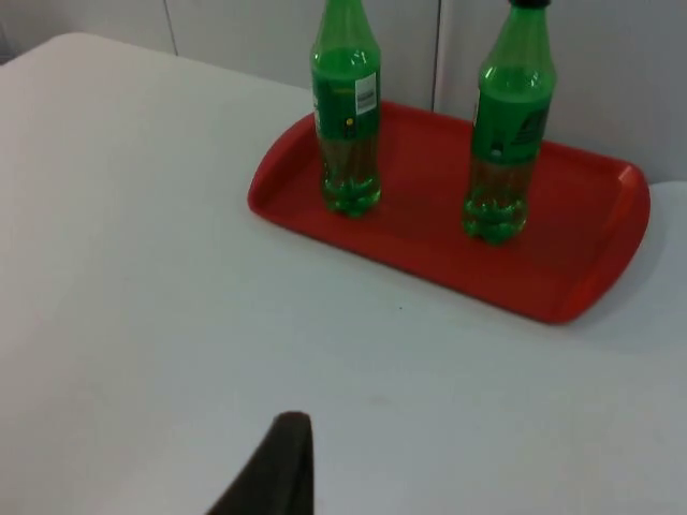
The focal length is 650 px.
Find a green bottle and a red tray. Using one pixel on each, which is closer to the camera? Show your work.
Green bottle: at (519, 72), depth ≈ 51.1 cm
Red tray: at (581, 238), depth ≈ 63.2 cm
Compare the depths: 51.1 < 63.2
Answer: green bottle
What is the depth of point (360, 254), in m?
0.631
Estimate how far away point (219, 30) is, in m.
0.891
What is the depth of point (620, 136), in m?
0.712
